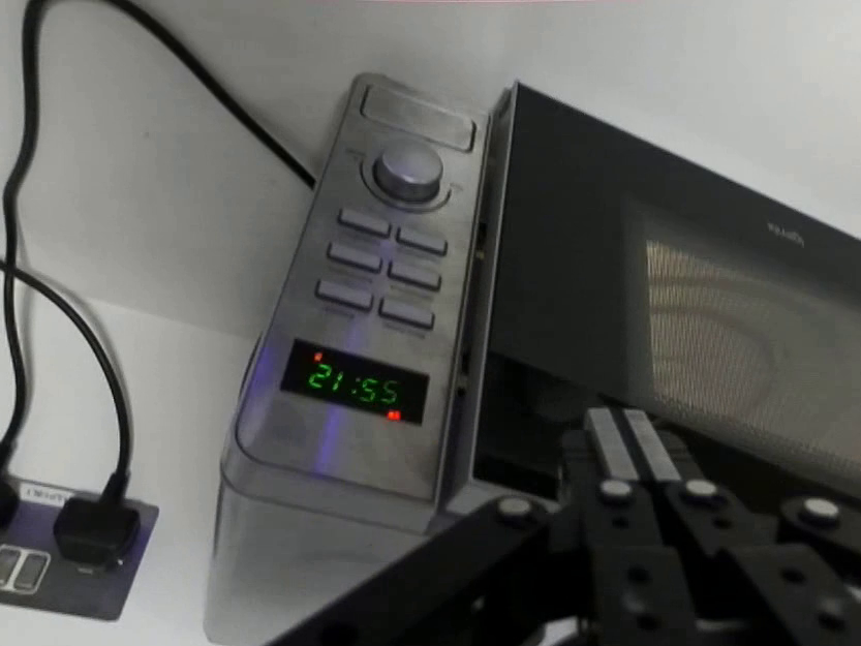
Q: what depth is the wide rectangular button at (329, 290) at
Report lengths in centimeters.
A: 28.9 cm
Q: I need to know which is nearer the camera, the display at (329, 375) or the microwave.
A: the display
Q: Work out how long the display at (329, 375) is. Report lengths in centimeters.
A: 5.4 cm
